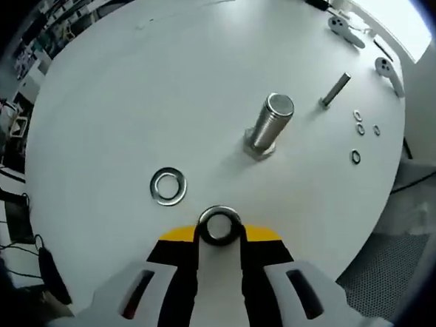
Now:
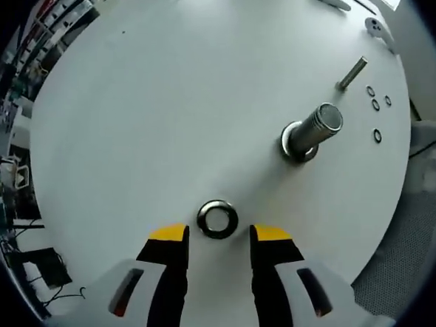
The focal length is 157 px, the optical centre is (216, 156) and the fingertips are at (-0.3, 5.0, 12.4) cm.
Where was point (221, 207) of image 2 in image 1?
[174, 176]
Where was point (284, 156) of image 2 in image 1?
[248, 149]
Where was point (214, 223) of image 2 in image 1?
[165, 190]
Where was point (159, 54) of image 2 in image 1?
[173, 47]
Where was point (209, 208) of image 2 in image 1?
[164, 174]
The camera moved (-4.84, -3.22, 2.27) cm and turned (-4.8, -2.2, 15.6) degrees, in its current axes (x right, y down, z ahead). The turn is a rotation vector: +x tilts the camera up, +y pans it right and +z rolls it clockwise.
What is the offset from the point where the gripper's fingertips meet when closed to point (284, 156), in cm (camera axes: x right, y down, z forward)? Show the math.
In image 1: (248, 149)
Lens distortion: too large to triangulate
Depth by eye ≈ 13.4 cm
Right of the camera ≈ 6.2 cm
Down from the camera ≈ 0.0 cm
From the fingertips = (right, down, depth) - fingertips = (6.2, 0.0, 13.4) - (-0.3, 5.0, 12.4) = (6.5, -5.0, 1.0) cm
Is that point where the fingertips would close? no
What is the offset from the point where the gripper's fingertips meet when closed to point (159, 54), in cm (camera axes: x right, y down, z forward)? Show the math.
In image 1: (173, 47)
Lens distortion: too large to triangulate
Depth by eye ≈ 18.1 cm
Right of the camera ≈ -8.2 cm
Down from the camera ≈ -14.8 cm
From the fingertips = (right, down, depth) - fingertips = (-8.2, -14.8, 18.1) - (-0.3, 5.0, 12.4) = (-7.9, -19.8, 5.7) cm
Is that point where the fingertips would close? no
